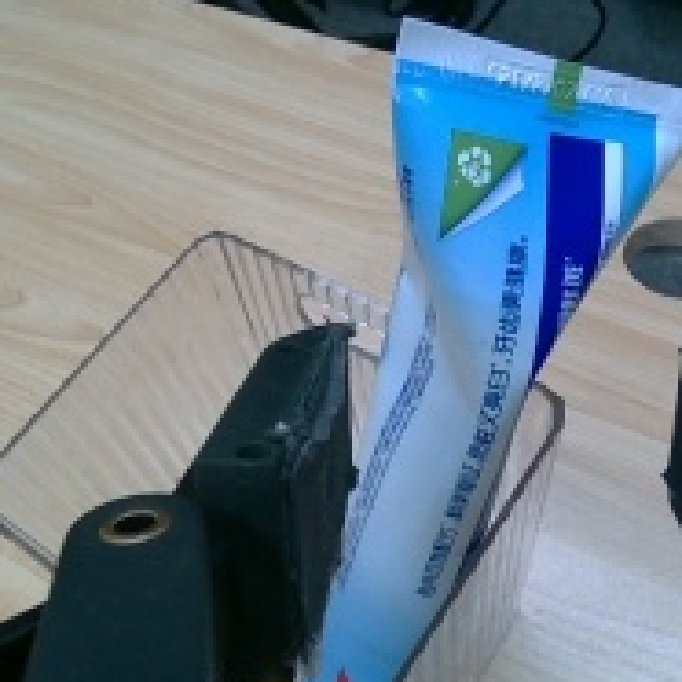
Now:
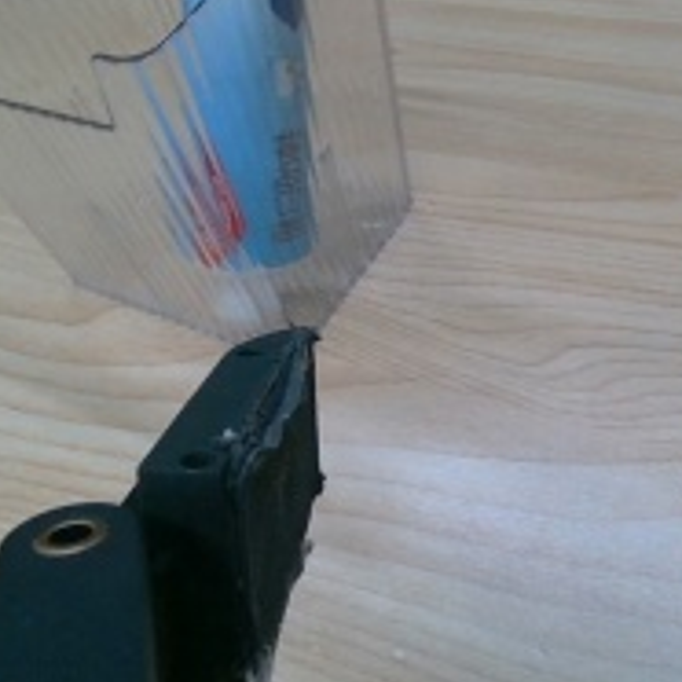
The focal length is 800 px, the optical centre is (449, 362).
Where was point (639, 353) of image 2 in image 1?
out of view
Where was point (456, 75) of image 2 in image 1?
[569, 416]
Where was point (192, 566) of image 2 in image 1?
on the gripper
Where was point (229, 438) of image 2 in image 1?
on the gripper
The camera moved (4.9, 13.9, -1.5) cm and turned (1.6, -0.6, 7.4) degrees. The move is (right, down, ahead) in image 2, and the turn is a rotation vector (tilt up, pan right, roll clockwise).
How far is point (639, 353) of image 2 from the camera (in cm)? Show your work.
In image 1: out of view, so can't triangulate
Depth ≈ 22.6 cm
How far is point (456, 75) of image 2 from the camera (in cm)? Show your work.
In image 1: (569, 416)
Lens distortion: small
Corrected for the turn = (569, 416) rotated by (-1.6, 0.6, -7.4) degrees = (585, 422)
Parallax in y = 422 − 75 = 347 px
Pixels from centre = 422 − 362 = 60 px
Depth = (focal length × move down − pixels from centre × move ahead) ÷ parallax = (800 × 13.9 − 60 × (-1.5)) ÷ 347 = (11120 − (-90)) ÷ 347 = 11210 ÷ 347 = 32.3 cm
